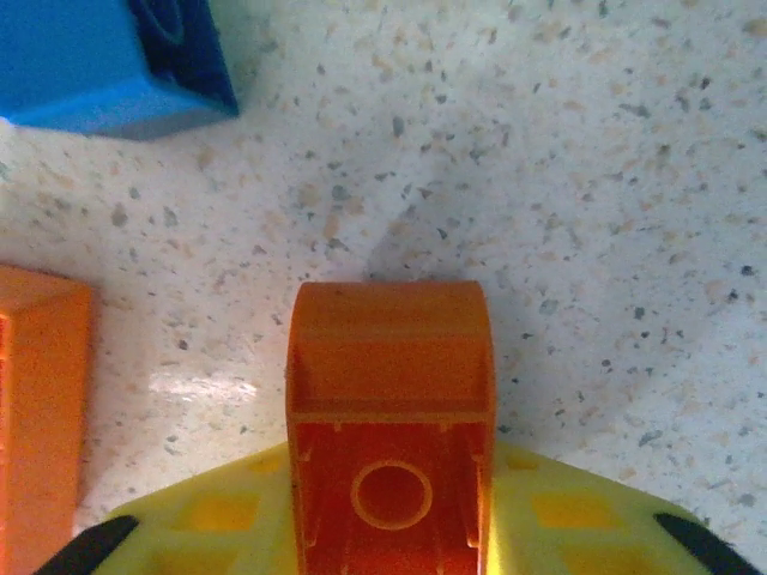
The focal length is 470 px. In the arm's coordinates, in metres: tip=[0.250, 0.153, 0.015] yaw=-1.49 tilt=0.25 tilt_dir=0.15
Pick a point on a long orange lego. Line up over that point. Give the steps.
Long orange lego: at (36, 407)
Spot straight below the gripper: (392, 466)
Error right in the image ≈ -0.062 m
Error up in the image ≈ 0.018 m
Image right, in the arm's axes = (cos(yaw), sin(yaw)) = (cos(-1.49), sin(-1.49)) = (0.081, -0.997)
Image up, in the arm's axes = (-sin(yaw), cos(yaw)) = (0.997, 0.081)
Move = error right · image right + error up · image up = -0.062 · (0.081, -0.997) + 0.018 · (0.997, 0.081) = (0.013, 0.063) m
Target = tip + move = (0.250, 0.153) + (0.013, 0.063) = (0.263, 0.216) m
Distance to move = √(0.013² + 0.063²) = 0.064 m
Lined up before moving (within 0.02 m)? 0.064 ≥ 0.02, so no
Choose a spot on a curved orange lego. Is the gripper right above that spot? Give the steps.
Curved orange lego: at (390, 407)
Spot straight below the gripper: (392, 466)
Error right in the image ≈ 0.000 m
Error up in the image ≈ 0.021 m
Image right, in the arm's axes = (cos(yaw), sin(yaw)) = (cos(-1.49), sin(-1.49)) = (0.081, -0.997)
Image up, in the arm's axes = (-sin(yaw), cos(yaw)) = (0.997, 0.081)
Move = error right · image right + error up · image up = 0.000 · (0.081, -0.997) + 0.021 · (0.997, 0.081) = (0.021, 0.002) m
Target = tip + move = (0.250, 0.153) + (0.021, 0.002) = (0.271, 0.155) m
Distance to move = √(0.021² + 0.002²) = 0.021 m
Lined up (within 0.02 m)? 0.021 ≥ 0.02, so no
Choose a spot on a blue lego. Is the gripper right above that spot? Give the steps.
Blue lego: at (102, 60)
Spot straight below the gripper: (392, 466)
Error right in the image ≈ -0.033 m
Error up in the image ≈ 0.069 m
Image right, in the arm's axes = (cos(yaw), sin(yaw)) = (cos(-1.49), sin(-1.49)) = (0.081, -0.997)
Image up, in the arm's axes = (-sin(yaw), cos(yaw)) = (0.997, 0.081)
Move = error right · image right + error up · image up = -0.033 · (0.081, -0.997) + 0.069 · (0.997, 0.081) = (0.066, 0.038) m
Target = tip + move = (0.250, 0.153) + (0.066, 0.038) = (0.316, 0.191) m
Distance to move = √(0.066² + 0.038²) = 0.076 m
Lined up (within 0.02 m)? 0.076 ≥ 0.02, so no
